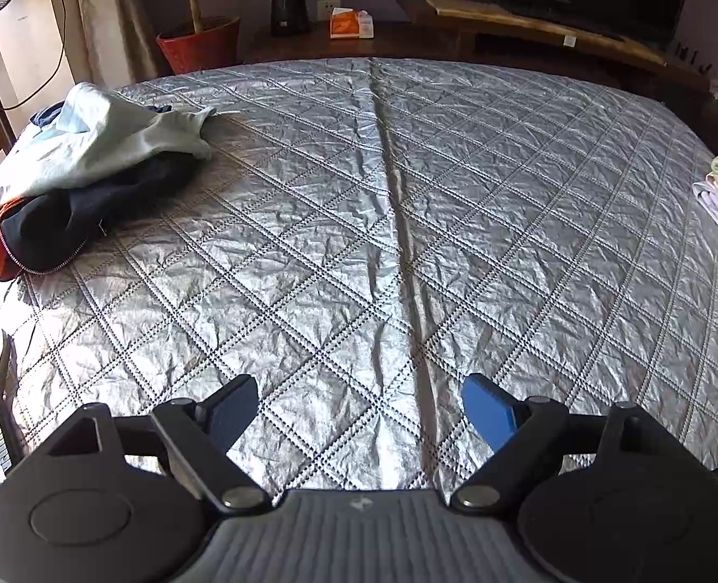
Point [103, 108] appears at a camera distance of 32.9 centimeters.
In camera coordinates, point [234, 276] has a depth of 30.2 centimeters.
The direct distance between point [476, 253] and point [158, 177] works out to 29.7 centimeters.
